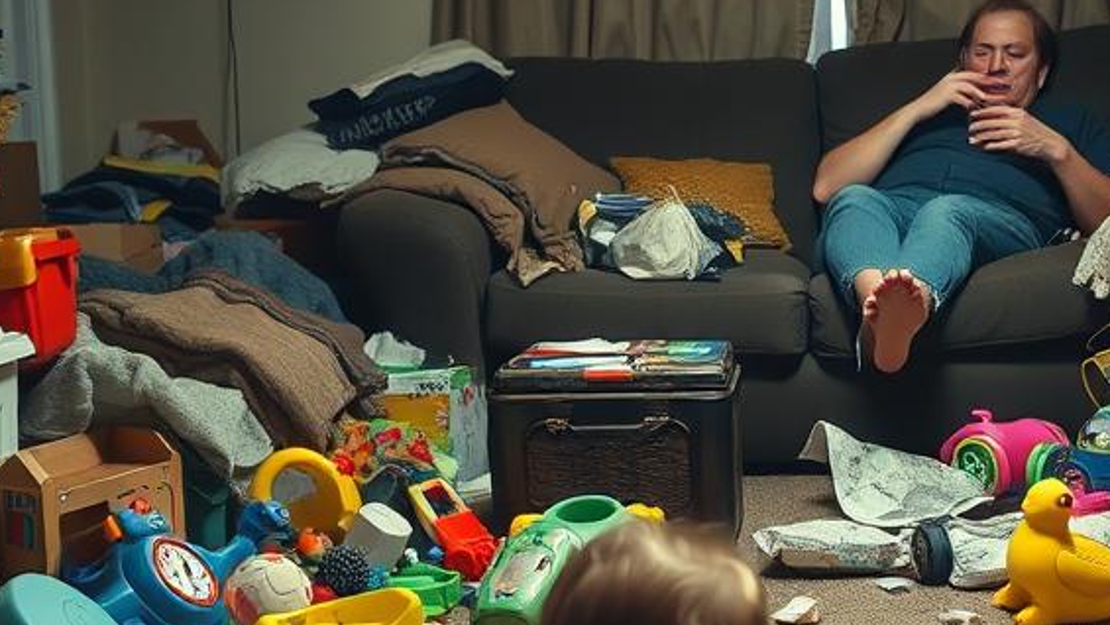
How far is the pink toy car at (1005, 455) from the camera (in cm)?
295.1
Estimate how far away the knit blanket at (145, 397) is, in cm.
243.8
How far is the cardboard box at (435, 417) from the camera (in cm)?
305.7
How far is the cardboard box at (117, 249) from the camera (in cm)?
318.9
